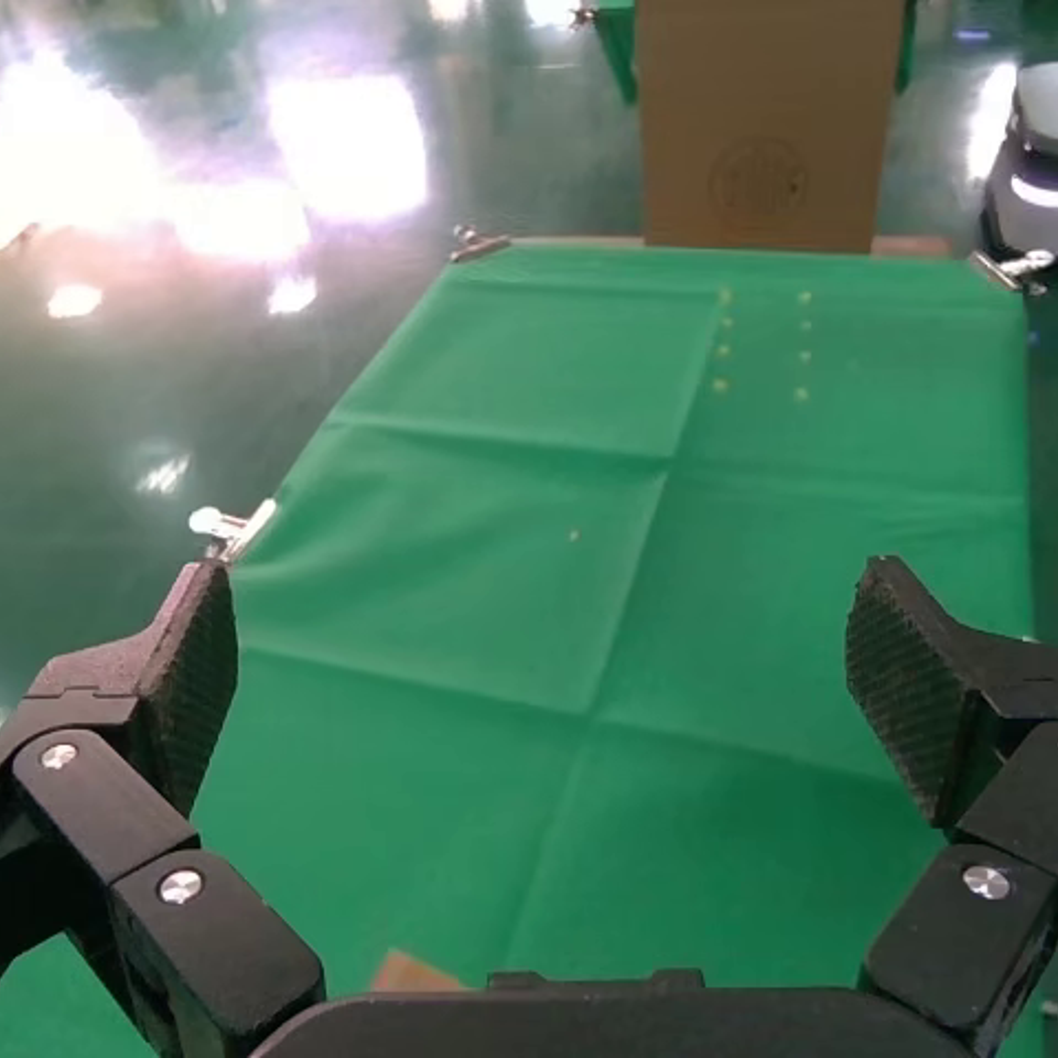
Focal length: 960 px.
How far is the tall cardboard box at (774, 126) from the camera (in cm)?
134.0
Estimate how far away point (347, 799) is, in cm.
57.7
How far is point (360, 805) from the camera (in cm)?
57.3
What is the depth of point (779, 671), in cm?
60.3
